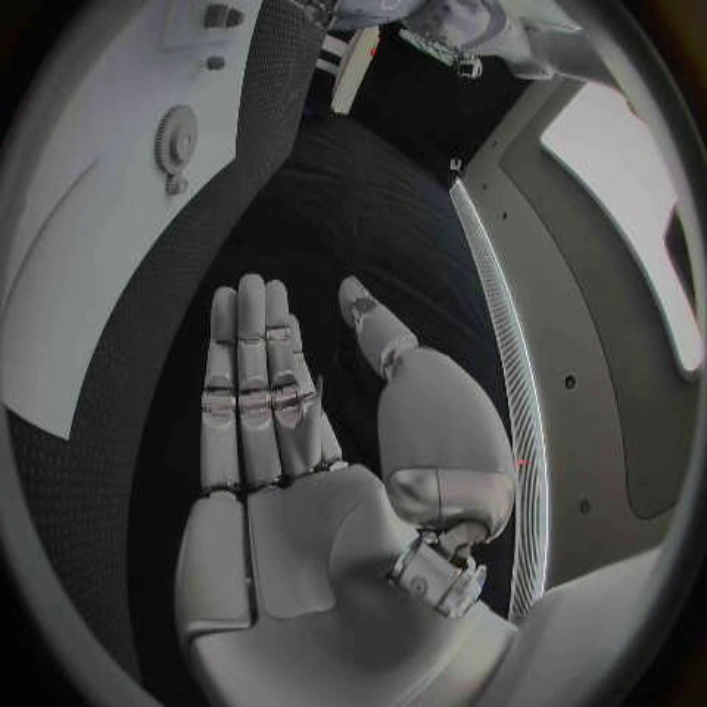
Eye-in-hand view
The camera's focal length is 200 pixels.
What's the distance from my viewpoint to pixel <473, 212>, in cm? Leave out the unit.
195.9

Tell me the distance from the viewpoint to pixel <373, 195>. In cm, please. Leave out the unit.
135.7

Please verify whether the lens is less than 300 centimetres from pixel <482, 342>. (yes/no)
Yes

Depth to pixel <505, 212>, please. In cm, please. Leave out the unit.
146.5

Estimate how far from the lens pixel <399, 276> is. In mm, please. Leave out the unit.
1148

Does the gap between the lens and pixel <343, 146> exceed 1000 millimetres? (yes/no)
Yes

